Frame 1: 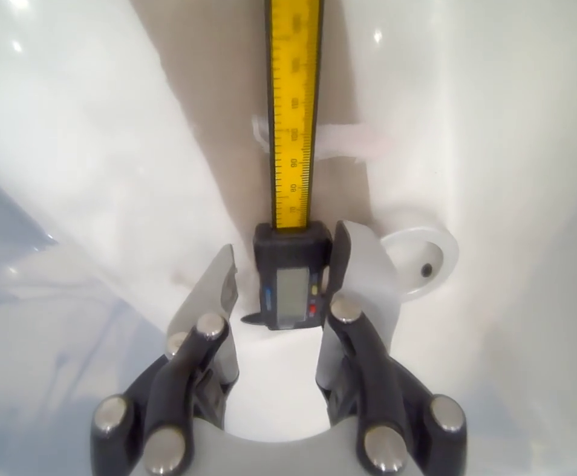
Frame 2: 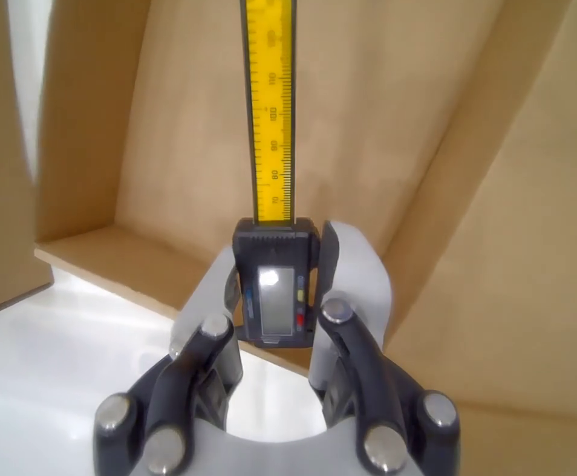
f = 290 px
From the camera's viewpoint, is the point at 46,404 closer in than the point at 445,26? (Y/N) N.
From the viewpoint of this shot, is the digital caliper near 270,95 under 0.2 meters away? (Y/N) Y.
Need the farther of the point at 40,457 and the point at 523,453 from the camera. Of the point at 40,457 and the point at 523,453, the one sitting further away is the point at 40,457.
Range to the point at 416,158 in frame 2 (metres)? From the lens, the point at 416,158 in frame 2 is about 0.181 meters away.
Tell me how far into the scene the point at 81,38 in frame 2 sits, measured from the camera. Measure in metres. In camera coordinates, the point at 81,38 in frame 2 has a depth of 0.151 meters.
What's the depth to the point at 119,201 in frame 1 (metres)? The point at 119,201 in frame 1 lies at roughly 0.122 meters from the camera.
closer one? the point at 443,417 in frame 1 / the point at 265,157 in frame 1 The point at 443,417 in frame 1 and the point at 265,157 in frame 1 differ in depth, and the closer of them is the point at 443,417 in frame 1.
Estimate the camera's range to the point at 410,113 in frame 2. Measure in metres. From where the picture was taken, the point at 410,113 in frame 2 is about 0.175 meters away.
